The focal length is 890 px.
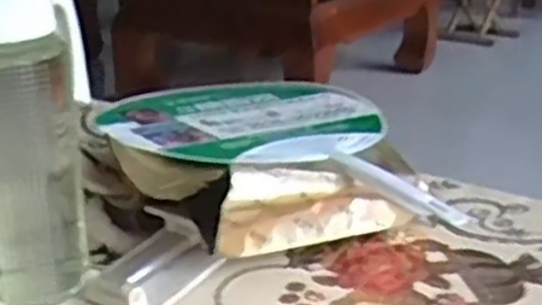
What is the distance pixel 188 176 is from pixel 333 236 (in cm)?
12.2

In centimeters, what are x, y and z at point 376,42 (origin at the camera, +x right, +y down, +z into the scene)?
(33.6, -34.9, 283.5)

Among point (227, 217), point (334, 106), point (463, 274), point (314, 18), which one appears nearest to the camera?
point (227, 217)

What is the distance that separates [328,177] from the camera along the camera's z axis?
1.951 feet

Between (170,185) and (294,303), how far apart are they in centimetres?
11.4

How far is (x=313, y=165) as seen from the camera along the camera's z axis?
1.987 feet

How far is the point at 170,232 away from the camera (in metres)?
0.62

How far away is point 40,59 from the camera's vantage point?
0.54 metres

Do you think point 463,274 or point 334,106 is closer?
point 463,274

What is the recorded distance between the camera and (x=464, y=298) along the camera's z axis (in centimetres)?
59.2

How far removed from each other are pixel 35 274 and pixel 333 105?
274mm

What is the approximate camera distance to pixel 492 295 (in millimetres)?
597

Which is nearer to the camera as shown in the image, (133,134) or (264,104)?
(133,134)

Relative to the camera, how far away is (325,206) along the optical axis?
62.5 centimetres

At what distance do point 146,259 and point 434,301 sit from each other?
0.20 metres

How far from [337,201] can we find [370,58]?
7.718ft

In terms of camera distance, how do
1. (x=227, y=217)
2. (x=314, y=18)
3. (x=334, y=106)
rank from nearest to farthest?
(x=227, y=217) → (x=334, y=106) → (x=314, y=18)

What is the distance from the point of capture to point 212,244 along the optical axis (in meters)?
0.56

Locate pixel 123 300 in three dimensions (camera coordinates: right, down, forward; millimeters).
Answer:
(-93, 94, 561)

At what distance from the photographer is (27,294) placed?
0.58 meters

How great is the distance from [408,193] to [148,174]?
0.17 meters

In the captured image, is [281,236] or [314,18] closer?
[281,236]

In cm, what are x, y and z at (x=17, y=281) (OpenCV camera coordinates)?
(-16.7, 8.5, 58.1)
